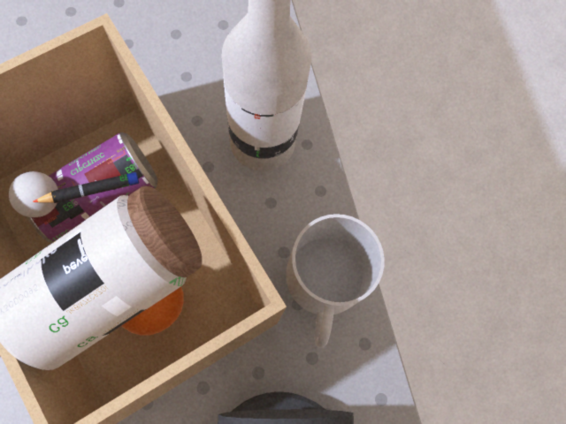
For the mug near column 333, row 268 versus the marker near column 90, row 188, the deeper object is the mug.
The ball near column 30, row 193 has a depth from the camera of 520 mm.
Of the surface at column 297, row 283 and the jar near column 95, row 278, the lower depth value goes to the jar near column 95, row 278.
The camera depth at the surface at column 83, row 211 is 569 mm.
Between the surface at column 131, row 119 and the surface at column 397, row 263, the greater distance from the camera belongs to the surface at column 397, row 263.
Measured from the camera, the closer of the surface at column 555, row 229 and the surface at column 244, row 252 is the surface at column 244, row 252.
The z-distance from the camera to the surface at column 342, row 48 is 1568 mm.
